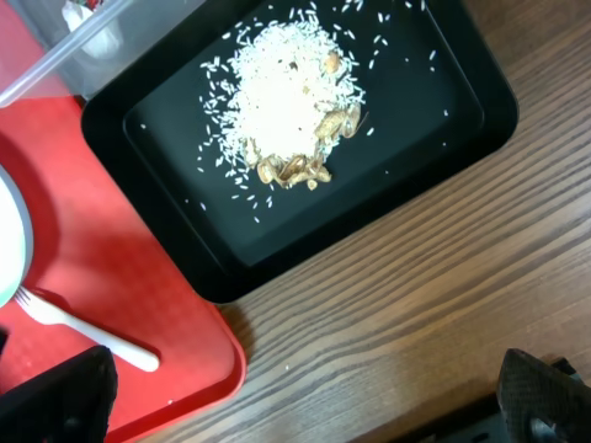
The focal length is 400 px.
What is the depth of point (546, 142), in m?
0.29
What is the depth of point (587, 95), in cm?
28.1
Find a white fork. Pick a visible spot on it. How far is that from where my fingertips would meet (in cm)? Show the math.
Where the fingertips would meet: at (305, 367), depth ≈ 9.5 cm
White fork: at (37, 308), depth ≈ 38.5 cm
Ahead = object depth - fingertip depth = 38.5 - 9.5 = 29.0 cm
Right of the fingertips ≈ -26.1 cm
Down from the fingertips ≈ 5.1 cm
Total distance = √(ahead² + right² + down²) = √(29.0² + (-26.1)² + 5.1²) = 39.3 cm
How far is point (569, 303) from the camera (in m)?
0.32
